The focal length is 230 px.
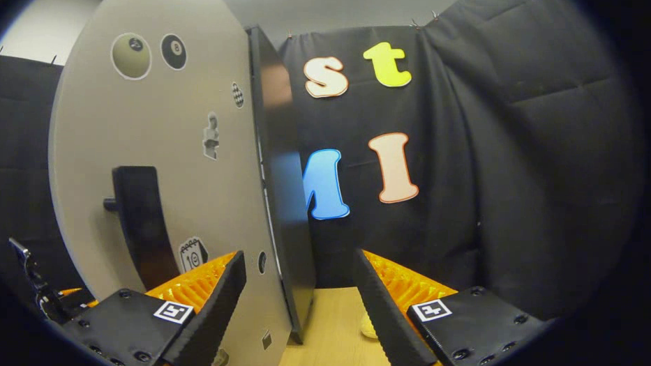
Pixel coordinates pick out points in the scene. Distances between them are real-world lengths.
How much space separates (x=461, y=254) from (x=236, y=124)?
41.10 inches

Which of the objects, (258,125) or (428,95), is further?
(428,95)

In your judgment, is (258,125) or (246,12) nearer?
(258,125)

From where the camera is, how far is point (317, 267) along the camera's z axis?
94.1 cm

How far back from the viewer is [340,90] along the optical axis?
3.097ft

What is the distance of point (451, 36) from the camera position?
2.429 ft

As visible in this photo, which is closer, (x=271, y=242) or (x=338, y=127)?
(x=271, y=242)

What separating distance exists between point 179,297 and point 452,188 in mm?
1012

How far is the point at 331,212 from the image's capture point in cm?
91.2

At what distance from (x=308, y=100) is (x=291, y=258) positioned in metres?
0.78

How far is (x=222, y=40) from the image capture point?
0.909 ft

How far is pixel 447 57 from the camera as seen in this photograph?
811 millimetres

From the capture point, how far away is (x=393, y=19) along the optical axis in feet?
3.11

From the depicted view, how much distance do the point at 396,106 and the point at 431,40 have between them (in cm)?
52.7

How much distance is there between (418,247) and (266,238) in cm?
78.6

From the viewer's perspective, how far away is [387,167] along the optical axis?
3.012ft

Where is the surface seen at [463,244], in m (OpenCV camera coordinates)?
(0.624, 0.323, 0.845)

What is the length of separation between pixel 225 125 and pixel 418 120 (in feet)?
2.86

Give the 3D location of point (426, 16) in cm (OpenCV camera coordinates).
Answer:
(67.4, -111.1, 91.0)

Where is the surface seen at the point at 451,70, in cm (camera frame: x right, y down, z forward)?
(62.2, -57.9, 82.6)

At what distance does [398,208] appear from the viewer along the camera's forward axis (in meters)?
0.92
